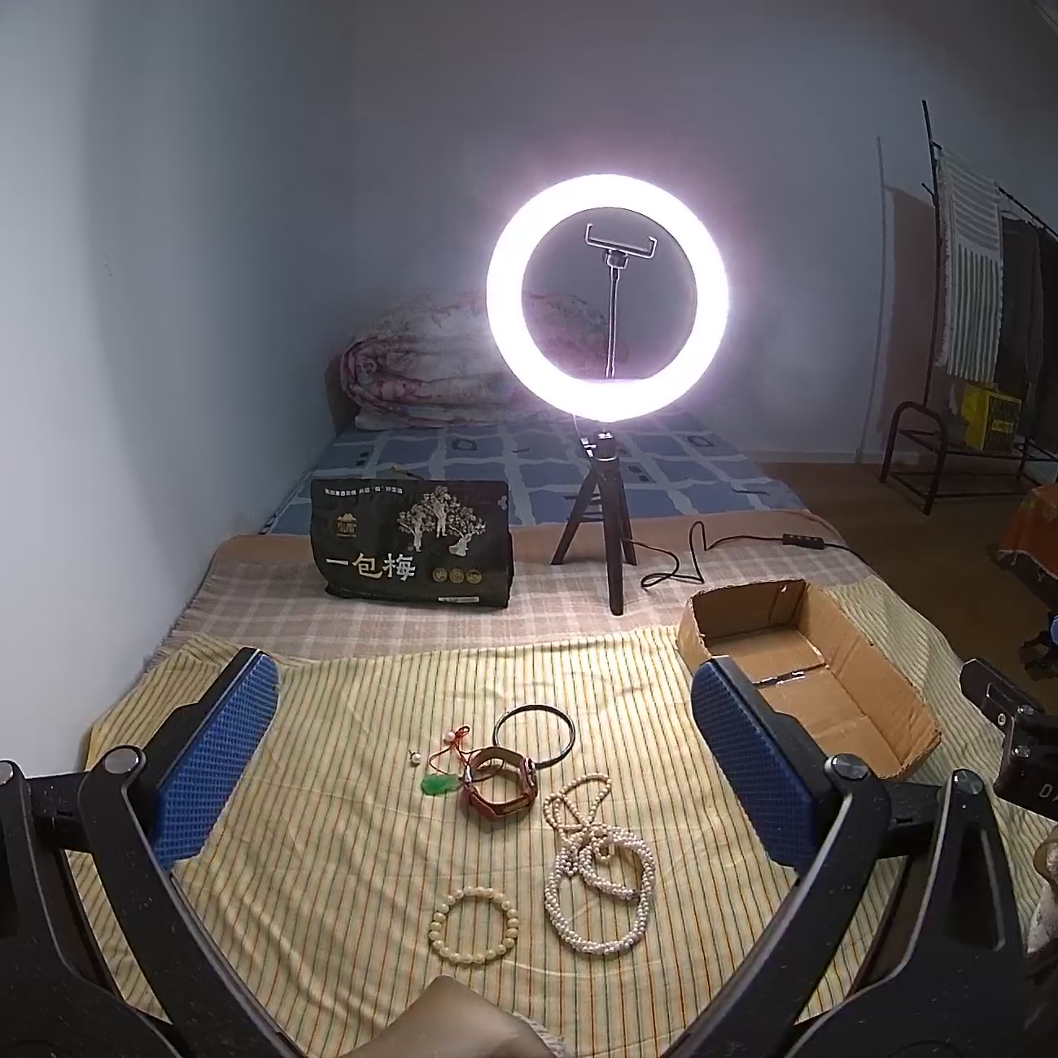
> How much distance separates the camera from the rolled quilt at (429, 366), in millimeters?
1233 mm
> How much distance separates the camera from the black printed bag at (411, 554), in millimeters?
571 mm
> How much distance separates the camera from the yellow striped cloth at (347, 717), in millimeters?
428 mm
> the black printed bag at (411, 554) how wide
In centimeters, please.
14.7 cm
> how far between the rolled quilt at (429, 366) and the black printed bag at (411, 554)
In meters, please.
0.785 m
